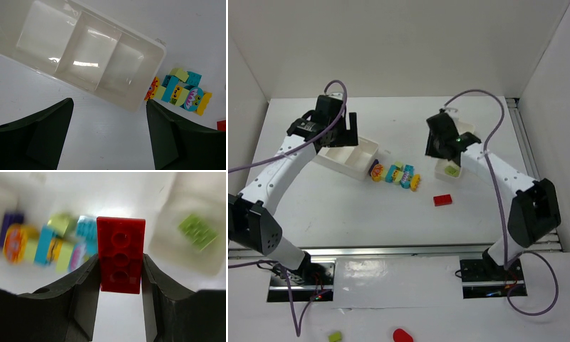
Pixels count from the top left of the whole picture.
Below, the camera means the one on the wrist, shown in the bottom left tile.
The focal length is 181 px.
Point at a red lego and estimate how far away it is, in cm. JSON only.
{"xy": [120, 246], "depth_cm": 12.4}
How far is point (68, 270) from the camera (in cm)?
28.0
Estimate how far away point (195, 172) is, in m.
0.262
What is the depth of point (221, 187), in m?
0.259
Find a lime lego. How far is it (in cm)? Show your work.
Location: (197, 231)
Edge pixels: (185, 218), (210, 244)
Size in the image = √((210 − 185)² + (244 − 218)²) = 36 px
Real size ≈ 4.7 cm
Distance = focal length × real size ÷ size in the image = 181 × 4.7 ÷ 36 = 23.6 cm
